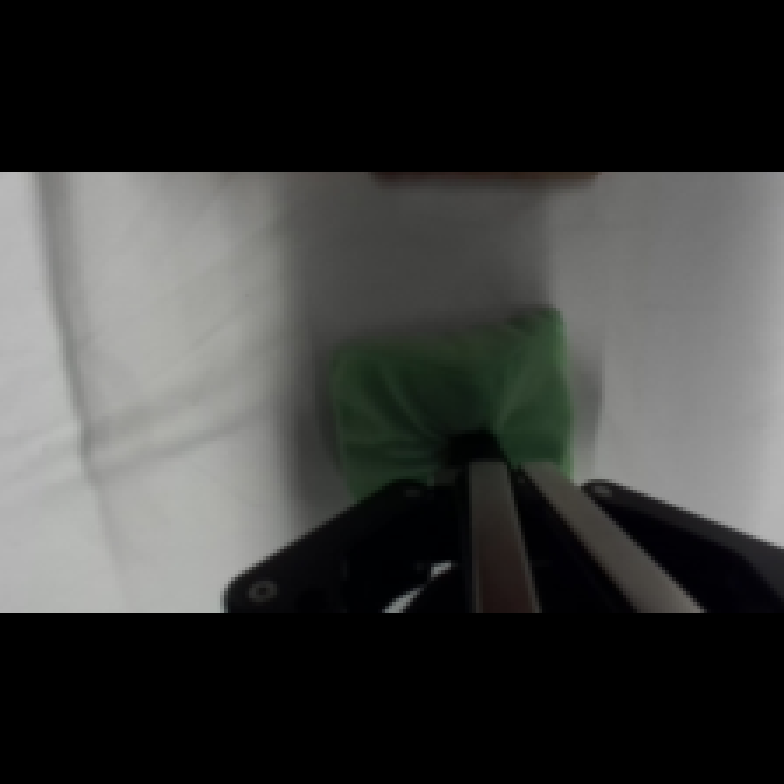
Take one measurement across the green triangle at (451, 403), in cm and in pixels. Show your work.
Actual size ≈ 9.6 cm
Edge pixels: (336, 417), (569, 389)
Size in pixels = sqrt((569 - 336)^2 + (417 - 389)^2) = 235 px
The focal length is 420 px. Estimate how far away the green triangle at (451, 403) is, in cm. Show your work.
Depth = focal length * actual size / size in pixels = 420 * 9.6 / 235 = 17.2 cm
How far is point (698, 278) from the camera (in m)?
0.178
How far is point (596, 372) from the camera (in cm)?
18.6
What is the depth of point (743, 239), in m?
0.175
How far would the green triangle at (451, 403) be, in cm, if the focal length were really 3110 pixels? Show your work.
Depth = focal length * actual size / size in pixels = 3110 * 9.6 / 235 = 127.0 cm
